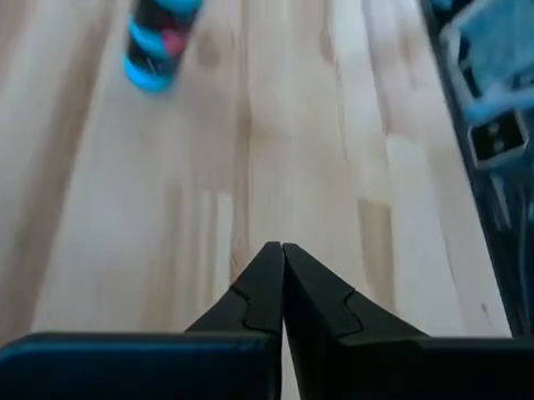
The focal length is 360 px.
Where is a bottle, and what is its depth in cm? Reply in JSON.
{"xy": [162, 18], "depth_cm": 17.4}
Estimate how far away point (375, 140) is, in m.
0.296
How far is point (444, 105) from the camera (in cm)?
36.5
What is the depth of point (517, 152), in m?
0.307
